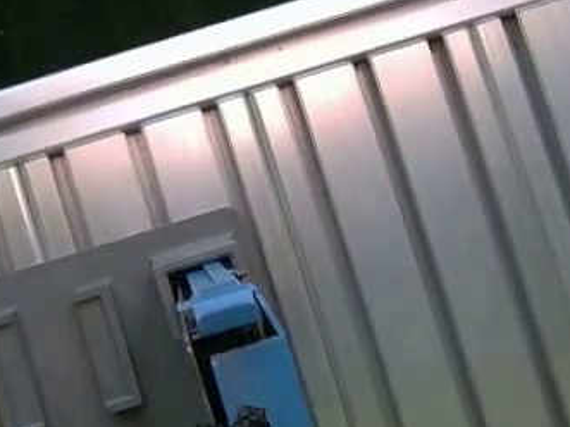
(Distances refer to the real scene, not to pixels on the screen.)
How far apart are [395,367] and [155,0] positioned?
36.57 inches

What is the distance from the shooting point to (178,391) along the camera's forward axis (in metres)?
0.325

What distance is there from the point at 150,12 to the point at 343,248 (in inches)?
35.10

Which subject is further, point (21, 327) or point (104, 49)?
point (104, 49)

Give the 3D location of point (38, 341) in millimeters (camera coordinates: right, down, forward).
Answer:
(-116, 61, 314)

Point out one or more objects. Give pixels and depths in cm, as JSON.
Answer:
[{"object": "disk", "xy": [250, 376], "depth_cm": 18.1}]

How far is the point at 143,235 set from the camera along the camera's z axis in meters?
0.325

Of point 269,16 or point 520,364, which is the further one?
point 520,364

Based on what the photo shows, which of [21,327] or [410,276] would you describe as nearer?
[21,327]

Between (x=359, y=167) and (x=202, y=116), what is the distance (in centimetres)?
8.2

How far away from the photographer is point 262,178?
0.340 m

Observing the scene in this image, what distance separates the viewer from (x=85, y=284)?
0.317 metres

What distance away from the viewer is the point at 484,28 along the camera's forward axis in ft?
1.169

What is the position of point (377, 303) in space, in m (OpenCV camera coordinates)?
(0.045, 0.044, 0.350)

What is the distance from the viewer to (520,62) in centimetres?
36.7

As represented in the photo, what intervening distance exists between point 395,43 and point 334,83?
37 mm

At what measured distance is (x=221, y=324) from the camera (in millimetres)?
178

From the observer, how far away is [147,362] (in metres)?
0.322
